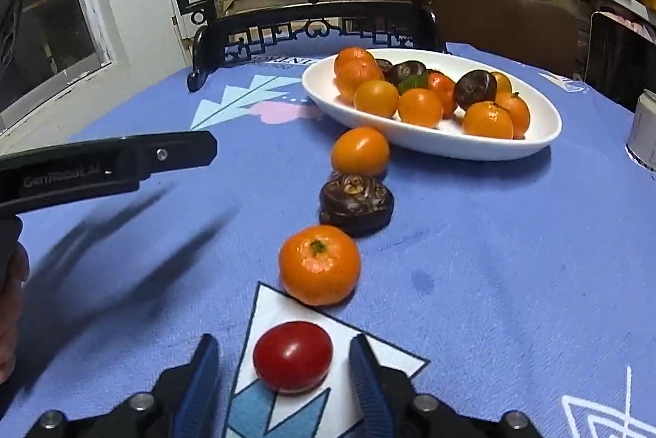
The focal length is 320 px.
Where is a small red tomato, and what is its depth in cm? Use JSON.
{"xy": [292, 357], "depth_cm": 11.3}
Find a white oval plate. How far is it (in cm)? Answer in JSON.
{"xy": [446, 142], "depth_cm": 17.6}
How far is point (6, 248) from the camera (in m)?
0.10
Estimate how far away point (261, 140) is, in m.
0.27
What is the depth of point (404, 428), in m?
0.07
